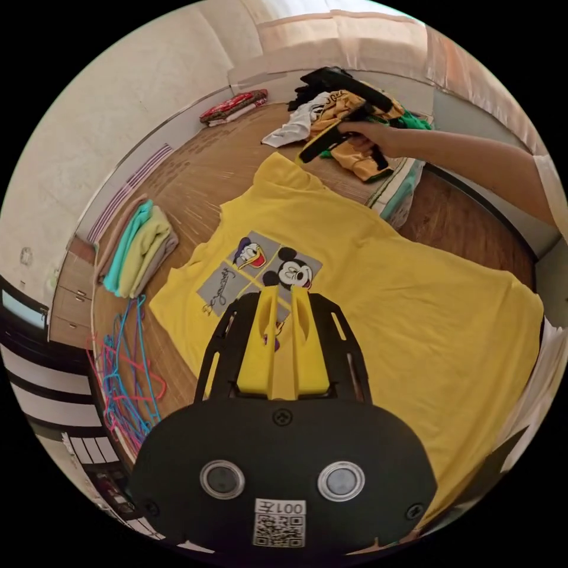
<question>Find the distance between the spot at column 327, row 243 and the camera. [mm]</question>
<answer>The depth is 283 mm.</answer>
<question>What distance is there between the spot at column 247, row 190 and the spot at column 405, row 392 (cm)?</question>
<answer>Approximately 58.3 cm.</answer>
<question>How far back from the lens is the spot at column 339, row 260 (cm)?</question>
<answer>That's 26.4 cm.</answer>
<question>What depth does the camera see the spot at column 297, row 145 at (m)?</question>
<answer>0.491 m.</answer>
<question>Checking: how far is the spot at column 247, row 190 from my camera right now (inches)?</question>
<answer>17.2 in.</answer>
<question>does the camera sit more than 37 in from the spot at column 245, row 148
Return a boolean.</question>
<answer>false</answer>
